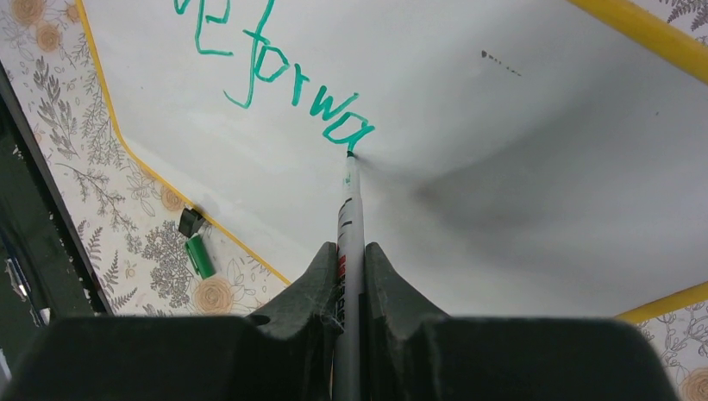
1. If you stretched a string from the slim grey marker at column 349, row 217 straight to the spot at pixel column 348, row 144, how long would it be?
Estimated: 1.9 in.
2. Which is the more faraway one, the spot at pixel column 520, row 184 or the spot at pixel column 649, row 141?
Farther: the spot at pixel column 520, row 184
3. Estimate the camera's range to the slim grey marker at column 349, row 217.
Close to 5.7 in.
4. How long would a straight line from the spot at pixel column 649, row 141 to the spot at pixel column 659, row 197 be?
Estimated: 0.8 in.
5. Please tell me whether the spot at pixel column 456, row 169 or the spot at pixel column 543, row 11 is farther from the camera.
The spot at pixel column 456, row 169 is the farther one.
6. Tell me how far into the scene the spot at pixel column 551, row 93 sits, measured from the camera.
About 4.6 in.
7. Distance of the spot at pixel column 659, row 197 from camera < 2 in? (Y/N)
N
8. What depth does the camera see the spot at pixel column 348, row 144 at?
Estimated at 7.1 in.
